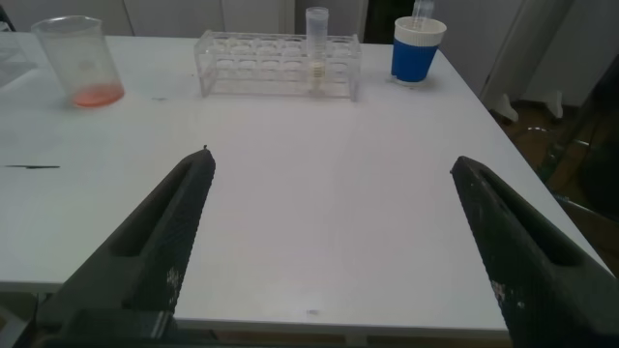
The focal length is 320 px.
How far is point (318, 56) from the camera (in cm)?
45.4
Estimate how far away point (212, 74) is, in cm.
47.7
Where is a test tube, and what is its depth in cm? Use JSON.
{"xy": [314, 51], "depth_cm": 45.2}
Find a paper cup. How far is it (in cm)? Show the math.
Position in the image: (416, 43)
Edges: (394, 49), (434, 53)
Size in the image = √((434 - 394)² + (53 - 49)²) = 40 px
Physical size ≈ 6.2 cm
Distance from the camera = focal length · physical size / size in the image = 320 · 6.2 / 40 = 49.6 cm
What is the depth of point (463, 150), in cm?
39.2
